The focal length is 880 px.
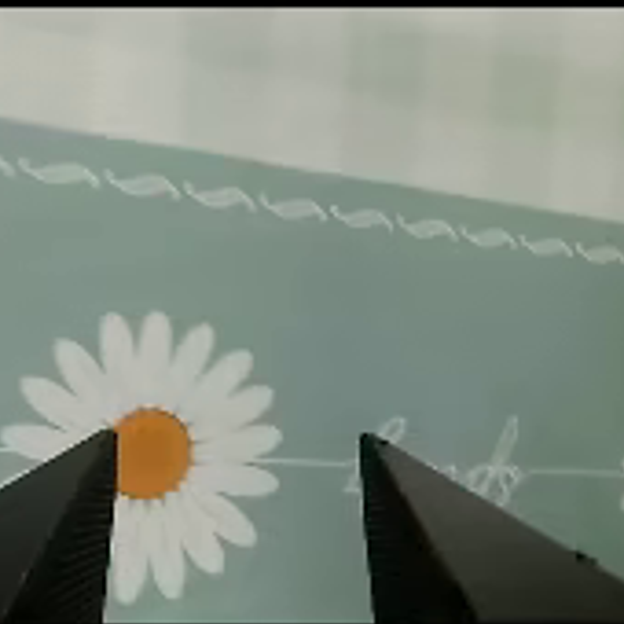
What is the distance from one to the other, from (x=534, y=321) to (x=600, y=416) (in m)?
0.064

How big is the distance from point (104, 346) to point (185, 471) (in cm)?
6.3

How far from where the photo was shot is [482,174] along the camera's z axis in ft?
1.443

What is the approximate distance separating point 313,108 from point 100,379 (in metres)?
0.156

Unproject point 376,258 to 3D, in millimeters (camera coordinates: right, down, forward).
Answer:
(30, -25, 413)

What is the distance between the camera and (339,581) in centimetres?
39.7

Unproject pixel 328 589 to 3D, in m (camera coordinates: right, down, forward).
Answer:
(0.007, 0.125, 0.395)

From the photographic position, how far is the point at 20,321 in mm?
344

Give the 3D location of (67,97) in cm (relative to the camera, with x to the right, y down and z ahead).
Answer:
(-10.0, -8.8, 35.7)

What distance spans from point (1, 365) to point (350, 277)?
15.9 centimetres

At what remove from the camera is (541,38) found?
458 millimetres

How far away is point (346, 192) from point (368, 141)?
0.027m

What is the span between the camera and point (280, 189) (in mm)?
394

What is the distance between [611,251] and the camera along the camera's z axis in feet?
1.548

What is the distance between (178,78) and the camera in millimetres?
377

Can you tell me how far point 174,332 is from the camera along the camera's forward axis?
36.9 cm

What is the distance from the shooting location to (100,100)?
0.362m

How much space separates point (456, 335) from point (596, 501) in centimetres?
11.9
